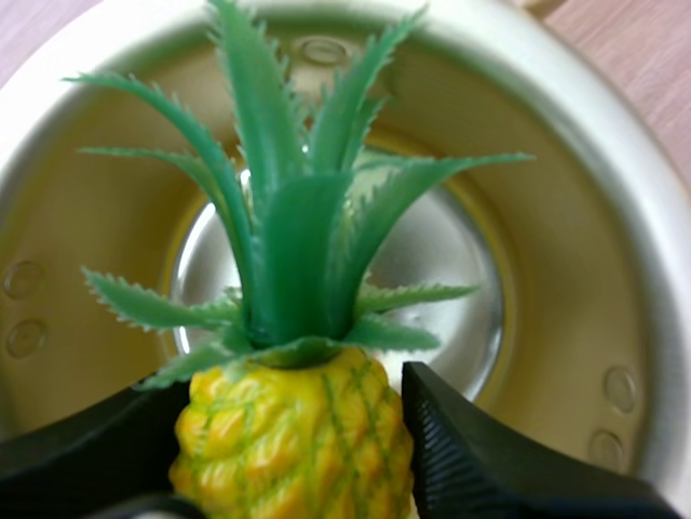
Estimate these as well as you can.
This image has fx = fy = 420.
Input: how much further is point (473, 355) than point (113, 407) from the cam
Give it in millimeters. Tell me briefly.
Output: by 71mm
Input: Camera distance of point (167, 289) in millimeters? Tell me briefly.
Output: It's roughly 160mm from the lens.
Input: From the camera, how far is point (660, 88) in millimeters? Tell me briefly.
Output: About 136mm.
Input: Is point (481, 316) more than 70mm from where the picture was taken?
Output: yes
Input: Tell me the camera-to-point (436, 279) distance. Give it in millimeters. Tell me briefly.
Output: Somewhere near 151mm.
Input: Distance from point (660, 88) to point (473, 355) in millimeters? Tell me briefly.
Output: Approximately 108mm.
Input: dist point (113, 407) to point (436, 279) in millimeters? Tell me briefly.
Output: Looks like 107mm.
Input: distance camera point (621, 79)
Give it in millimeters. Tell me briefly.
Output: It's 137mm away.
